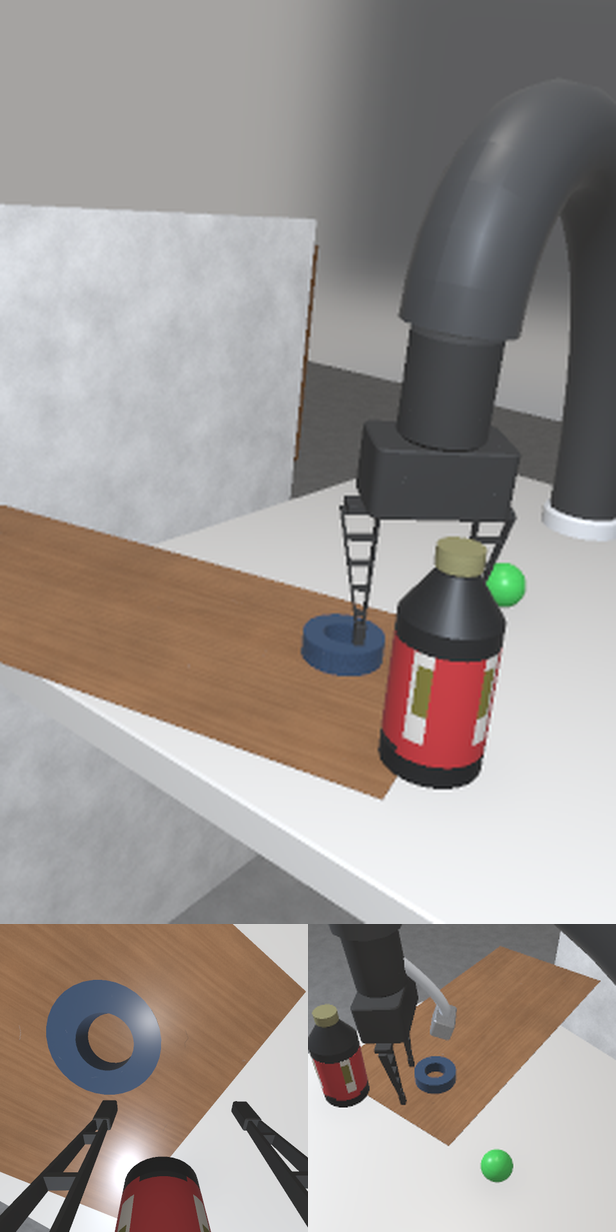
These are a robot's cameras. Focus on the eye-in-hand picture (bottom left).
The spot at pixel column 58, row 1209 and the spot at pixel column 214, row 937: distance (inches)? 10
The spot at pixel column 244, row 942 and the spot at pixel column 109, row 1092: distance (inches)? 5
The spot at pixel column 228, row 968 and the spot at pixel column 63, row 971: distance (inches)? 4
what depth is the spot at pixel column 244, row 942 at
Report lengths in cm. 10
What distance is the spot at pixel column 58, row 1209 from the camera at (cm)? 17
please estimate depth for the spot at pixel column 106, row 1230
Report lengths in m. 0.18
